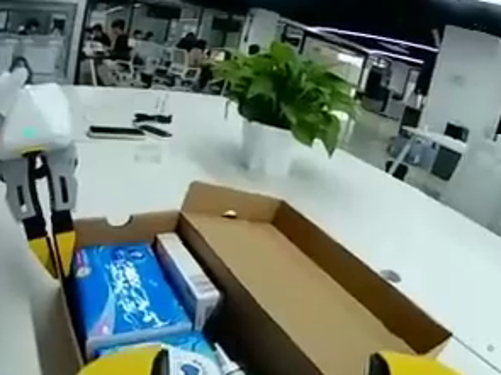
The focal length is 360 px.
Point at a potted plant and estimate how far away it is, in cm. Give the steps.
Location: (287, 95)
Edge pixels: (245, 120), (349, 85)
Span in the image = √((349 - 245)² + (120 - 85)²) = 110 px
True span ≈ 26.6 cm
Depth = focal length × true span / span in the image = 360 × 26.6 / 110 = 87.1 cm
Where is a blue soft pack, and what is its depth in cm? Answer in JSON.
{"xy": [129, 306], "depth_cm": 29.8}
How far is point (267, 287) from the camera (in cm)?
34.4
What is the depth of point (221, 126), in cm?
130.1
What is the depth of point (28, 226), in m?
0.299
